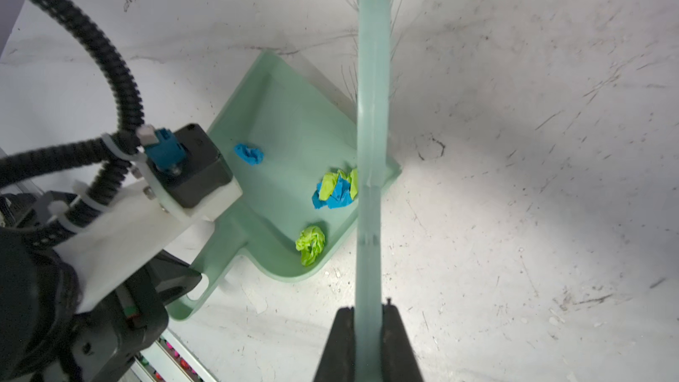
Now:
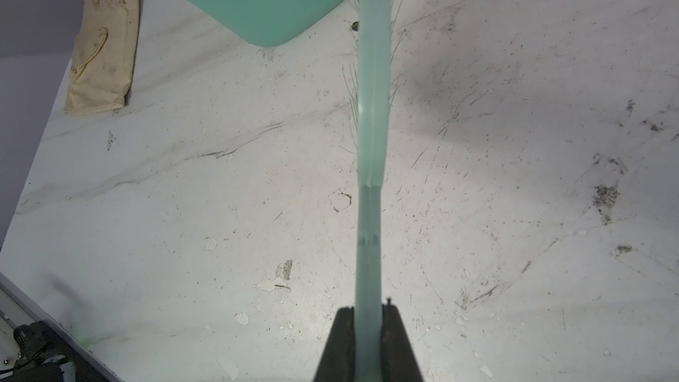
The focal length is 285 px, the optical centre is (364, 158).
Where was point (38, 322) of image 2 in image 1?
[27, 194]
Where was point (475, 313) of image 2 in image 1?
[576, 317]
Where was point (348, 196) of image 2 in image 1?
[441, 145]
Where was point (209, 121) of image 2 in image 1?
[266, 5]
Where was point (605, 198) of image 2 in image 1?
out of view
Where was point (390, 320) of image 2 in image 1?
on the gripper
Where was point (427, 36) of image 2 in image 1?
out of view
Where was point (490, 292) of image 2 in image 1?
[601, 300]
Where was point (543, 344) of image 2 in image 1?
[653, 371]
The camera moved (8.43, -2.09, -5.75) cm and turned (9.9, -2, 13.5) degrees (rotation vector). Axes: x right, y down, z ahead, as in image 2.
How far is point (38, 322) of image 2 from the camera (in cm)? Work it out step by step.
In image 1: (27, 194)
Lens distortion: small, but non-square pixels can throw off triangulation
Depth ≈ 38.9 cm
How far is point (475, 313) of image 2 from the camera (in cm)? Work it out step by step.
In image 1: (576, 317)
Lens distortion: small, but non-square pixels can throw off triangulation
Depth ≈ 22.7 cm
